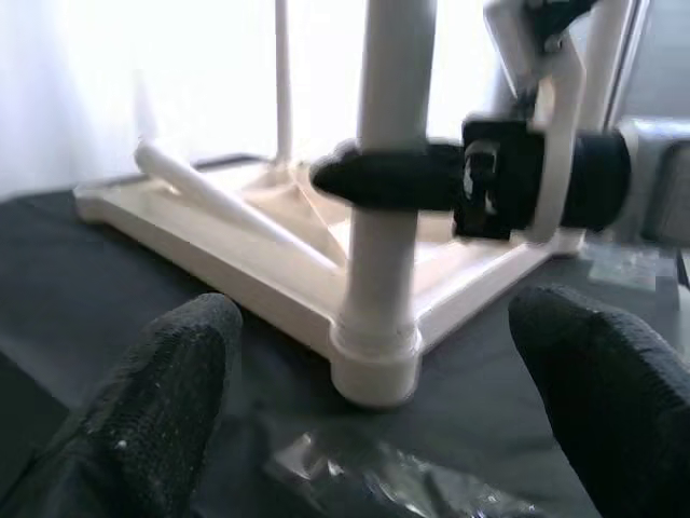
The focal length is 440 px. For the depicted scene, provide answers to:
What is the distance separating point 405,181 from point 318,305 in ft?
0.410

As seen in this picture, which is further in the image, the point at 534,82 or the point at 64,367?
the point at 64,367

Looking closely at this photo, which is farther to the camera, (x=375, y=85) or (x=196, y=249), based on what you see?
(x=196, y=249)

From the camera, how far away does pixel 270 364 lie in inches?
11.32

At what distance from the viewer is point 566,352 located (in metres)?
0.079

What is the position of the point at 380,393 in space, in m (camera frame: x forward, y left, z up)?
(0.253, -0.016, -0.077)

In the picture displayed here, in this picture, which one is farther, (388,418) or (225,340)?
(388,418)

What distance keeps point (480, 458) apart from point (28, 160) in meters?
0.742

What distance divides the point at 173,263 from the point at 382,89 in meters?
0.280

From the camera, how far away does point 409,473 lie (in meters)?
0.220

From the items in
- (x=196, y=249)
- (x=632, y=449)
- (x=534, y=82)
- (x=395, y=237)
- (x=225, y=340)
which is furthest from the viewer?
(x=196, y=249)

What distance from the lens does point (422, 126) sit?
0.698 ft

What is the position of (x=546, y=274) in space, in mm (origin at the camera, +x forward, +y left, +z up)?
(439, -193, -16)

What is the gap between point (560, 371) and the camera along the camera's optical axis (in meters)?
0.081

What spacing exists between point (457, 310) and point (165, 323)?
28.0 cm

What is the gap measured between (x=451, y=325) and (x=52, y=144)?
0.678 metres

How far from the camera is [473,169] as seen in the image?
0.200m

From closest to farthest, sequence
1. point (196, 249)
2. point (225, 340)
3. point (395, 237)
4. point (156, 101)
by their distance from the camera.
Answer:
point (225, 340), point (395, 237), point (196, 249), point (156, 101)

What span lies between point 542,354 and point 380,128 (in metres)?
0.151

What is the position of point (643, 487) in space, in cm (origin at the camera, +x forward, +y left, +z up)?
(6.2, -4.1, -3.2)

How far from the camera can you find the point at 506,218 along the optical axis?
0.204 meters

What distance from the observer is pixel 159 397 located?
2.46 inches

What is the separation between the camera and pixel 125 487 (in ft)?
0.183
